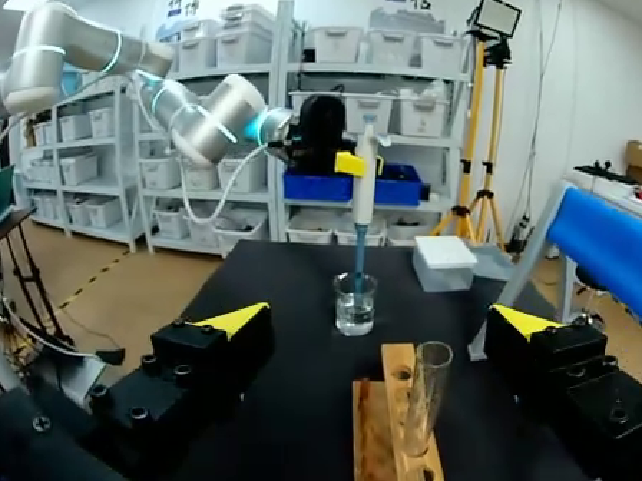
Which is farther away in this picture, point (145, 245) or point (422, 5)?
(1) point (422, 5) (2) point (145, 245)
2

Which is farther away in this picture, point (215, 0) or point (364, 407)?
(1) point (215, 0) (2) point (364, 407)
1

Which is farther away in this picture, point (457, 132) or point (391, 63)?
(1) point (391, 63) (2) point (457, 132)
2

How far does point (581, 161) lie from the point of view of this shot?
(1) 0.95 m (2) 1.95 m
2

